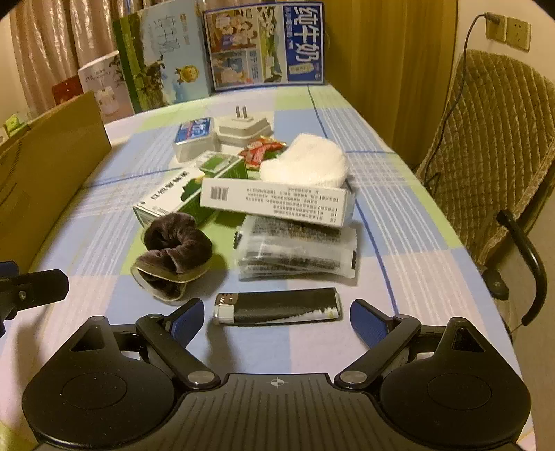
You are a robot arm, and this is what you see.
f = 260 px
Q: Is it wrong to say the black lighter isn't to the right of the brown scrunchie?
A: yes
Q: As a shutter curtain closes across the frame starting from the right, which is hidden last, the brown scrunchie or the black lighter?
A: the brown scrunchie
